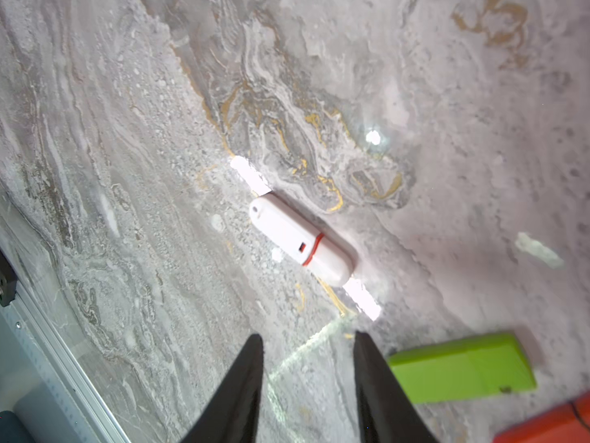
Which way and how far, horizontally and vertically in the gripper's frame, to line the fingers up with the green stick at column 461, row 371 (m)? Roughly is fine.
right by 0.06 m / down by 0.02 m
